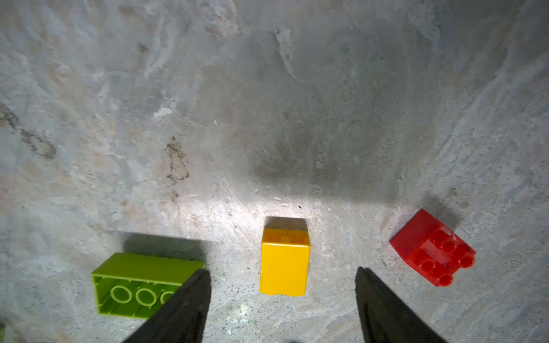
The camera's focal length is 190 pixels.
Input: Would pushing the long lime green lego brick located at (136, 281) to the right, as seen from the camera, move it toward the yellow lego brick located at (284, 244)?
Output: yes
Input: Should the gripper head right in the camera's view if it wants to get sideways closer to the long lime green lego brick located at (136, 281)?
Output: no
